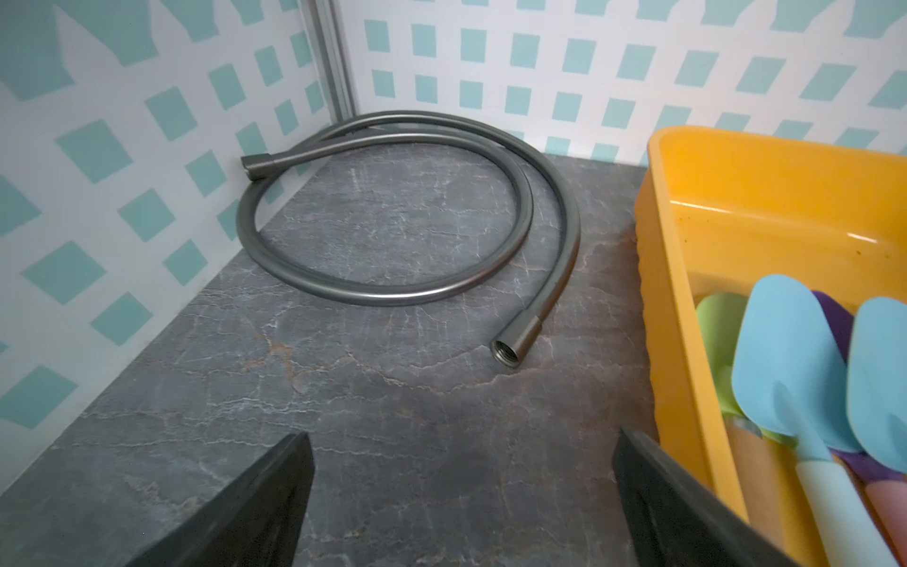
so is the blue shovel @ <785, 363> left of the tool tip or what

no

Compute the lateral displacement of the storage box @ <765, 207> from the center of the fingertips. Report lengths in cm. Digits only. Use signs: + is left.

-28.3

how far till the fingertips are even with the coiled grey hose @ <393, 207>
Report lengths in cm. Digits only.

24.3

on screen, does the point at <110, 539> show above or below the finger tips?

below

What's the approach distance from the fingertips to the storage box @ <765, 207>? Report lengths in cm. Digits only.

22.3

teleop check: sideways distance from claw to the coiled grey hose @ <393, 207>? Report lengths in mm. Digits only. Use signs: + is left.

+63

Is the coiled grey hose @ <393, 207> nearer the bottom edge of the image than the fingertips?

no

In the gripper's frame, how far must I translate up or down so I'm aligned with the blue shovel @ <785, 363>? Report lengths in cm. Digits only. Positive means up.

-3.9

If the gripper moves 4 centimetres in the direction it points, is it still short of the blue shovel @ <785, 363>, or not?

yes

